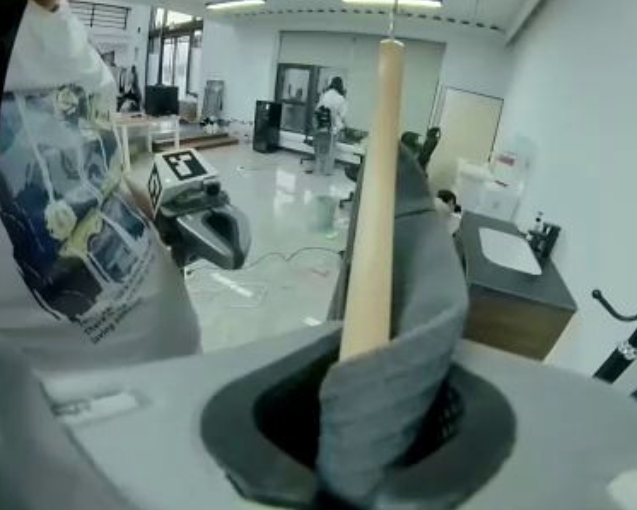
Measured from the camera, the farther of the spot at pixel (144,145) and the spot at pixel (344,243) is the spot at pixel (144,145).
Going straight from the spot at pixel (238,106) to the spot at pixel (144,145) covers 218 centimeters.
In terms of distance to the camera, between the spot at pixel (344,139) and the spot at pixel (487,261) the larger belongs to the spot at pixel (344,139).
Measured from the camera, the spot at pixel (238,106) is 510 centimeters away.
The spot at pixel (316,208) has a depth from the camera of 263 centimeters.
